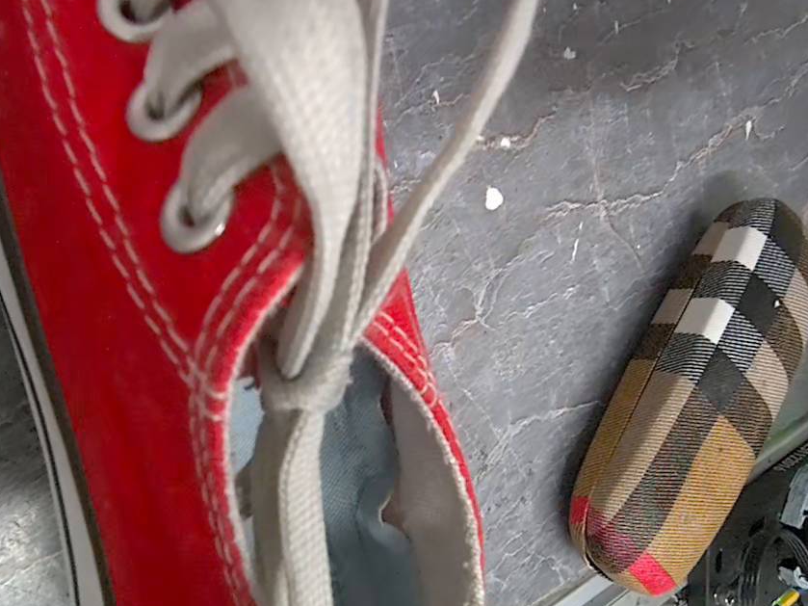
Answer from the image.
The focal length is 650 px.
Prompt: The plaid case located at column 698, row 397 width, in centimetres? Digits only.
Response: 6.0

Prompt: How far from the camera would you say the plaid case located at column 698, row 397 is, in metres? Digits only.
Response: 0.239

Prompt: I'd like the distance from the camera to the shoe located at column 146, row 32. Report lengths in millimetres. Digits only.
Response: 86

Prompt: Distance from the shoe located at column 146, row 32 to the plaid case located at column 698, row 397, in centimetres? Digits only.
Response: 22.9

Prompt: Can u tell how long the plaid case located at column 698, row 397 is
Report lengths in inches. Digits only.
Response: 6.1

